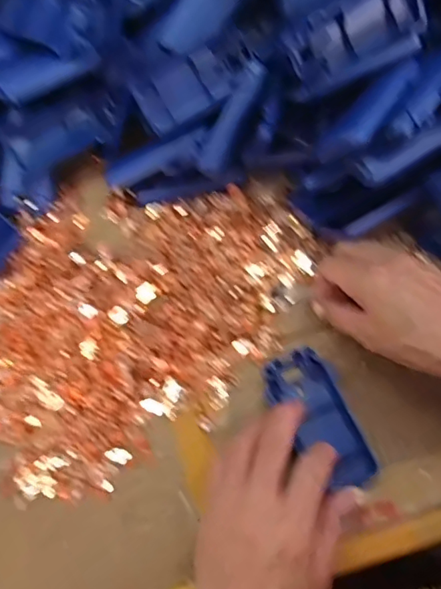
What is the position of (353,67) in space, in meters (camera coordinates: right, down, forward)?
(0.097, -0.167, 0.374)

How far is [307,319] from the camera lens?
400 mm

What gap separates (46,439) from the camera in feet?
1.218

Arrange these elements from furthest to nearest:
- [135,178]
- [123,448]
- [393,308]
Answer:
1. [135,178]
2. [123,448]
3. [393,308]

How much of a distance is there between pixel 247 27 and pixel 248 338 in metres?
0.256

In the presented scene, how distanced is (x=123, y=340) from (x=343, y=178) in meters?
0.206

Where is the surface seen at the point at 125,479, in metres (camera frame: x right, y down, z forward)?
(-0.066, 0.126, 0.364)

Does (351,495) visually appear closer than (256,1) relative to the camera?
Yes

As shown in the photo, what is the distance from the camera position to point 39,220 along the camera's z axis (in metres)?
0.420

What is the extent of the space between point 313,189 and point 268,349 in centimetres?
13.5

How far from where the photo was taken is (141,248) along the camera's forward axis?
0.416 meters

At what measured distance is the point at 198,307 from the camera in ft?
1.298

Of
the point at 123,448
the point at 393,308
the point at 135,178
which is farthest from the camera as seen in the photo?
the point at 135,178

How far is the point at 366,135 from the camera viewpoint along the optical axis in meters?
0.338

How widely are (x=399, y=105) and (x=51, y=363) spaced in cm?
30.5

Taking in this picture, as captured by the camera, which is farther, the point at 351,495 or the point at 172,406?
the point at 172,406

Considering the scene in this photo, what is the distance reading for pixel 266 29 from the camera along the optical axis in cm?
41.6

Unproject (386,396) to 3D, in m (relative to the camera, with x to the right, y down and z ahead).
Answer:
(0.118, 0.072, 0.383)

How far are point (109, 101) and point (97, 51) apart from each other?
42 mm

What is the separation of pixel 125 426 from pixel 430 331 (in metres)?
0.212

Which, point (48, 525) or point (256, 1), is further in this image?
point (256, 1)

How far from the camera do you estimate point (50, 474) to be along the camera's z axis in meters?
0.366

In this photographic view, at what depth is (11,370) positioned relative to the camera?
0.384 metres
